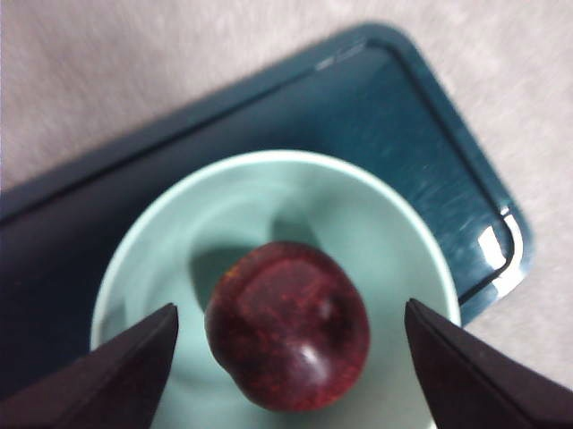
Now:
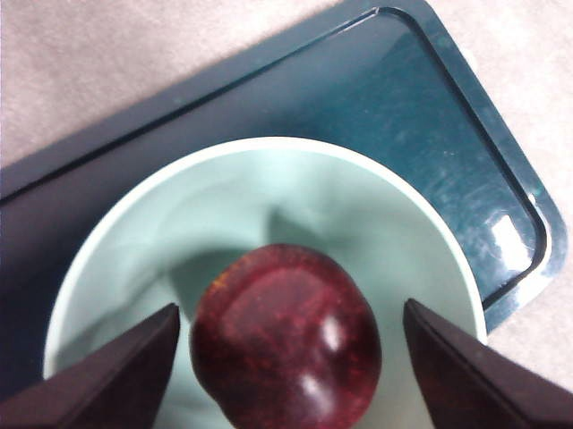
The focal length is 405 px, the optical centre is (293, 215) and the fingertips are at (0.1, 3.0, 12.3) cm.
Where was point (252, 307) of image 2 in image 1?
[262, 291]
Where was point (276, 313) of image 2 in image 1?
[282, 295]
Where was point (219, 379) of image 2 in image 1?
[233, 353]
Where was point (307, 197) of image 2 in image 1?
[305, 201]
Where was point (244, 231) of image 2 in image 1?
[248, 231]
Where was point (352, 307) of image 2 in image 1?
[345, 291]
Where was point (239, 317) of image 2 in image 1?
[252, 299]
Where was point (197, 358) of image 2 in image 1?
[214, 335]
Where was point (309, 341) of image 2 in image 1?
[310, 318]
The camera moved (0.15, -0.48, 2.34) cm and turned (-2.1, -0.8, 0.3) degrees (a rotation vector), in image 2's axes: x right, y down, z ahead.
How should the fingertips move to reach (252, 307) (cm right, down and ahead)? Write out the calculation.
In image 1: (262, 291)
Lens distortion: small
With the camera's turn undone = (262, 291) rotated by (2.1, 0.8, -0.3) degrees = (268, 276)
Disparity in y = 276 - 307 = -31 px
Pixels from centre = 276 - 215 = 61 px
Depth = (focal length × move down - pixels from centre × move ahead) / disparity = (405 × (-0.48) - 61 × 2.34) / (-31) = (-194.4 - 142.74) / (-31) = -337.14 / (-31) = 10.9 cm
Right of the camera = (x - centre x) × depth / focal length = (252 - 293) × 10.9 / 405 = -1.1 cm
Down from the camera = (y - centre y) × depth / focal length = (307 - 215) × 10.9 / 405 = 2.5 cm
Offset = (right, down, depth) - fingertips = (-1.1, 2.5, 10.9) - (0.1, 3.0, 12.3) = (-1.2, -0.5, -1.4) cm
Between the fingers? yes
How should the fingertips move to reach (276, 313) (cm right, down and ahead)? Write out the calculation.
In image 1: (282, 295)
Lens distortion: small
With the camera's turn undone = (282, 295) rotated by (2.1, 0.8, -0.3) degrees = (288, 280)
Disparity in y = 280 - 313 = -33 px
Pixels from centre = 280 - 215 = 65 px
Depth = (focal length × move down - pixels from centre × move ahead) / disparity = (405 × (-0.48) - 65 × 2.34) / (-33) = (-194.4 - 152.1) / (-33) = -346.5 / (-33) = 10.5 cm
Right of the camera = (x - centre x) × depth / focal length = (276 - 293) × 10.5 / 405 = -0.4 cm
Down from the camera = (y - centre y) × depth / focal length = (313 - 215) × 10.5 / 405 = 2.5 cm
Offset = (right, down, depth) - fingertips = (-0.4, 2.5, 10.5) - (0.1, 3.0, 12.3) = (-0.5, -0.5, -1.8) cm
Between the fingers? maybe
